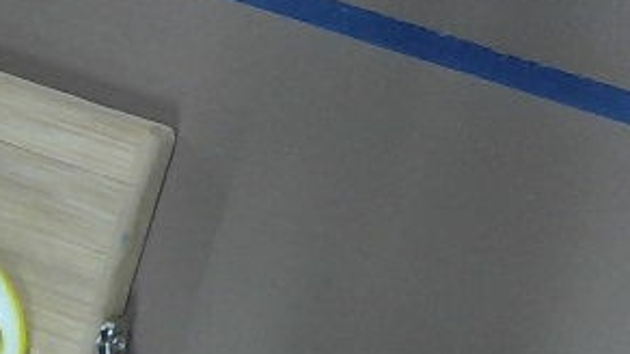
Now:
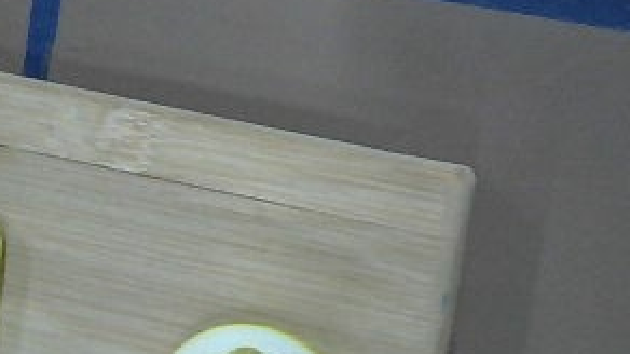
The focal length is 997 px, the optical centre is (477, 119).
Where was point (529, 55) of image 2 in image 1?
[235, 36]
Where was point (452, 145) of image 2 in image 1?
[158, 106]
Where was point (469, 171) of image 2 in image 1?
[166, 130]
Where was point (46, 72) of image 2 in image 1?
out of view
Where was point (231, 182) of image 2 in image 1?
out of view
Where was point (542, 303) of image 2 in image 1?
[219, 254]
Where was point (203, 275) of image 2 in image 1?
out of view
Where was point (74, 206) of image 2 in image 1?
out of view
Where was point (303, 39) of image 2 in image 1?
out of view
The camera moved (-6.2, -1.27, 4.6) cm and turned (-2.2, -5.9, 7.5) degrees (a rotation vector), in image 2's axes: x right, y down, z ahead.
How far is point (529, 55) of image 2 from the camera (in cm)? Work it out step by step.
In image 1: (235, 36)
Lens distortion: small
With the camera's turn undone = (235, 36) rotated by (2.2, 5.9, -7.5) degrees = (330, 25)
Shift in x = 330 - 529 = -199 px
Pixels from centre = 330 - 477 = -147 px
Depth = (focal length * move right - pixels from centre * move ahead) / shift = (997 * (-6.2) - (-147) * 4.6) / (-199) = (-6181.4 - (-676.2)) / (-199) = -5505.2 / (-199) = 27.7 cm
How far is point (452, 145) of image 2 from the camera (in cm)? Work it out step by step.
In image 1: (158, 106)
Lens distortion: small
With the camera's turn undone = (158, 106) rotated by (2.2, 5.9, -7.5) degrees = (266, 103)
Shift in x = 266 - 452 = -186 px
Pixels from centre = 266 - 477 = -211 px
Depth = (focal length * move right - pixels from centre * move ahead) / shift = (997 * (-6.2) - (-211) * 4.6) / (-186) = (-6181.4 - (-970.6)) / (-186) = -5210.8 / (-186) = 28.0 cm
